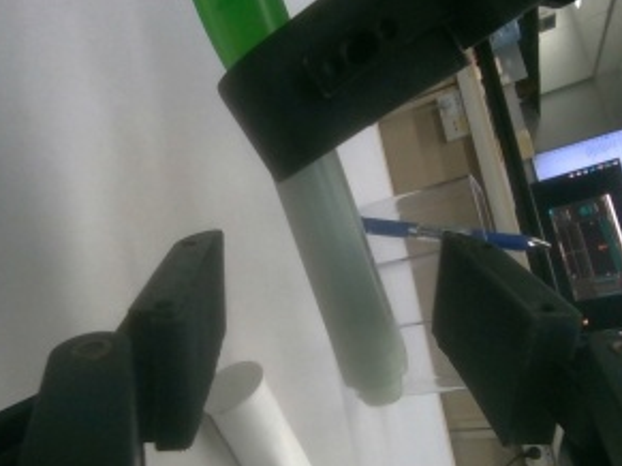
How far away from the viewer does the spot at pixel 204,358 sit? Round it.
3 inches.
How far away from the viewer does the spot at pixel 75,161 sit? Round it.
6 inches.
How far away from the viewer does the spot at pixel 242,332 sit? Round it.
8 inches.
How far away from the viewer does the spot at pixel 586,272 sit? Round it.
79 inches.
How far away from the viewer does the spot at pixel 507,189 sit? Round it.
57 inches.
